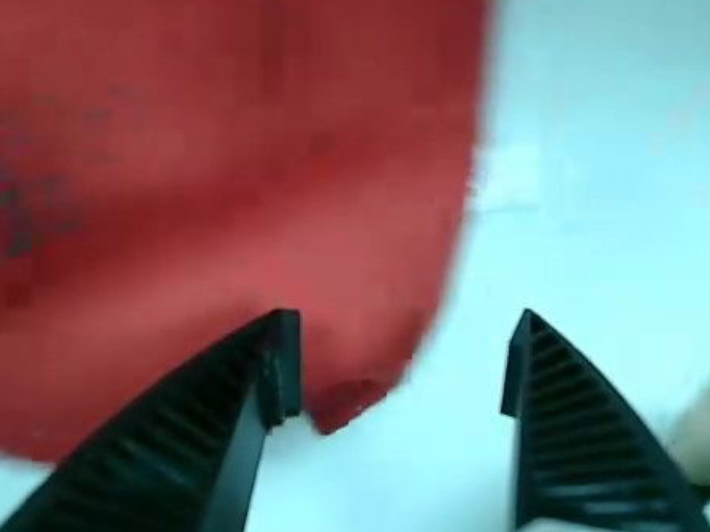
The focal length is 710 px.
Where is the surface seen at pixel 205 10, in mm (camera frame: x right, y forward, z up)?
(-30, 141, 51)

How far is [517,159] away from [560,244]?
0.075ft

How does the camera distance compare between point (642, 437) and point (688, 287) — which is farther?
point (688, 287)

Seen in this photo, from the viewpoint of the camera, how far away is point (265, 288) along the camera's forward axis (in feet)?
0.54

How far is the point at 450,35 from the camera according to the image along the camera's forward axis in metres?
0.14

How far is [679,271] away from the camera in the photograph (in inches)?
6.49

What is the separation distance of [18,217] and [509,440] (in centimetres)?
12.9

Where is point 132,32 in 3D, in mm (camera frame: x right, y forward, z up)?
(-45, 143, 47)

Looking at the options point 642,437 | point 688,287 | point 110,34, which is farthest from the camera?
point 688,287

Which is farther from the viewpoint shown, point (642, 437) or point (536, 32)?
point (536, 32)

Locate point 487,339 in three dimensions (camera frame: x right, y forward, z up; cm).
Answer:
(3.2, 17.3, -1.8)

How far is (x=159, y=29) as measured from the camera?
14.2cm

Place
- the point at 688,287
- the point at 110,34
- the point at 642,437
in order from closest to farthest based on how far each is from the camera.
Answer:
the point at 642,437 → the point at 110,34 → the point at 688,287

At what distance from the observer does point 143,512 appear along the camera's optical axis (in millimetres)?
85

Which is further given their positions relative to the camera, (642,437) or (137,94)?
(137,94)

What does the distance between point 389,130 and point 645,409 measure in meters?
0.10

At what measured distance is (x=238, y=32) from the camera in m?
0.14

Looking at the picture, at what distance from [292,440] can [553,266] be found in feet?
0.26

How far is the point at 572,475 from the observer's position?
9.0 centimetres

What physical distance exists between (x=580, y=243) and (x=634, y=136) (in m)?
0.03

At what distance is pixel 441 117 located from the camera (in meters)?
0.15

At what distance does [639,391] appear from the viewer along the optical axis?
179 mm

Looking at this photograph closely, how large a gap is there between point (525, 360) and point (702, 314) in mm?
77
